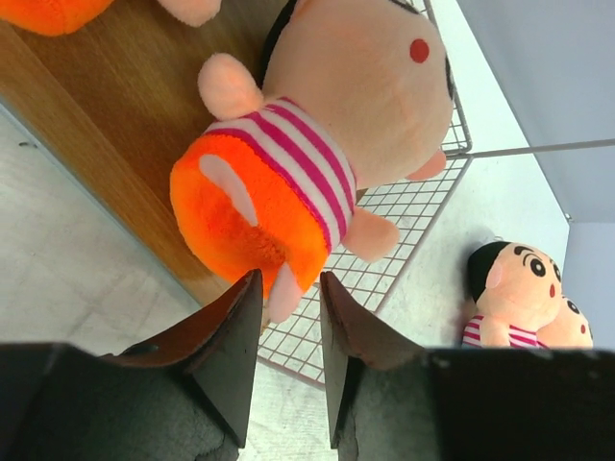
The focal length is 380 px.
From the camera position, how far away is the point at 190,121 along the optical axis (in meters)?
0.194

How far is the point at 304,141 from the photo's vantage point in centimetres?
15.6

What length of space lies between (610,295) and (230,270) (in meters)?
0.925

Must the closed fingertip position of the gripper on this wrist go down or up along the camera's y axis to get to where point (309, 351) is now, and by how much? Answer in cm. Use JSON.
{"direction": "down", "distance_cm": 6.9}

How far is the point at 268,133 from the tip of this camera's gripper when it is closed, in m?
0.058

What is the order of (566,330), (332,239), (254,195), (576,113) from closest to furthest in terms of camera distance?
(254,195) < (332,239) < (566,330) < (576,113)

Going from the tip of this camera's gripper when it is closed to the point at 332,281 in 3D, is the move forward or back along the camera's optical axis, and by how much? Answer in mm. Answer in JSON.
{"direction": "back", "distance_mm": 21}

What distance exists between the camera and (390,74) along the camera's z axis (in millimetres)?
162

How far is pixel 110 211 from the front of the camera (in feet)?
0.572

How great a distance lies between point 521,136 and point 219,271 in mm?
574

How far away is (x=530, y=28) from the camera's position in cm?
46.1

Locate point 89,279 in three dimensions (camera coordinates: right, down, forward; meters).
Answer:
(-0.102, 0.021, 0.177)

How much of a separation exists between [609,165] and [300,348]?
69.3 cm

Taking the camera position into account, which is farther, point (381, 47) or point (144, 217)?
point (144, 217)

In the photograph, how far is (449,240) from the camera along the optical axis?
426 mm

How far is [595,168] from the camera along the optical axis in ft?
2.215

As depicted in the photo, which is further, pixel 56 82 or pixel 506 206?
pixel 506 206

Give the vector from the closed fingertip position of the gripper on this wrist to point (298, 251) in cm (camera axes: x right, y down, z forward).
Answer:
(0.2, -1.1, 0.4)

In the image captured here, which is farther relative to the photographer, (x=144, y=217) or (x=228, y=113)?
(x=144, y=217)

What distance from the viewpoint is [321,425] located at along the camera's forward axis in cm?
29.4

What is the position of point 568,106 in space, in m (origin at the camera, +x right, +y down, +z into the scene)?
(0.391, -0.192, 0.556)

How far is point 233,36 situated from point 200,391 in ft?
0.661

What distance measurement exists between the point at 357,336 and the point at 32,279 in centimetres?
15.2

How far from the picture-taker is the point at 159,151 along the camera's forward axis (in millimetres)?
184

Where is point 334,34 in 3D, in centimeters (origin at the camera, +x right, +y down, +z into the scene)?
(1.3, -8.8, 16.4)

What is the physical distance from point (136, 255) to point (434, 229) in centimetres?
30.7

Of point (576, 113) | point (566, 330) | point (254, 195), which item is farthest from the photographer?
point (576, 113)
